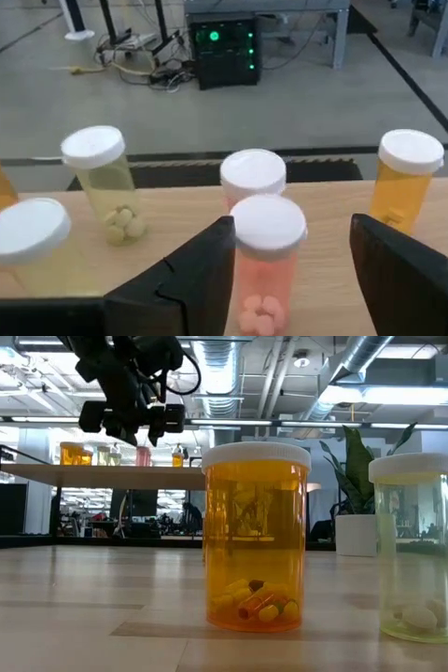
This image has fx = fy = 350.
The up/down move of the end effector in its own frame that lines it up with the pinkish-red bottle located at x=266, y=263 is 13mm down.
The left/right displacement of the pinkish-red bottle located at x=266, y=263 relative to the tool tip is 8mm left.
